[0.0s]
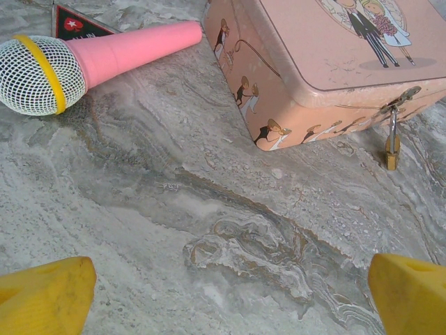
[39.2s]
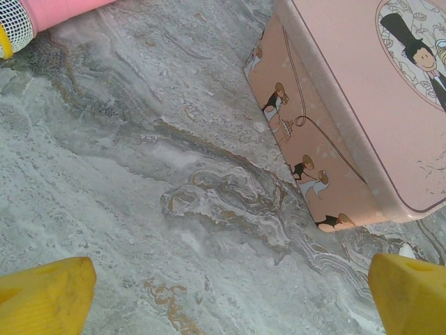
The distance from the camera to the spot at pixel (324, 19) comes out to 187 millimeters.
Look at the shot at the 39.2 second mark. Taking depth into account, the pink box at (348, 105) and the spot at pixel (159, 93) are 143 millimeters apart.
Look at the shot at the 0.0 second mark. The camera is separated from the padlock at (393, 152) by 276 millimeters.
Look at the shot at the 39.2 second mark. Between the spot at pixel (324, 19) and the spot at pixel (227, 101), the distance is 97 millimeters.
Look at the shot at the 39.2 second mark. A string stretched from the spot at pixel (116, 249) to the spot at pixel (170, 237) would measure 36 millimeters.
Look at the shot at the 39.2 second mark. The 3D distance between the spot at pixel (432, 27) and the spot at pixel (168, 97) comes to 228 millimeters.
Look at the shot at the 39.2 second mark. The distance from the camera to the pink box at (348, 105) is 166 millimeters.
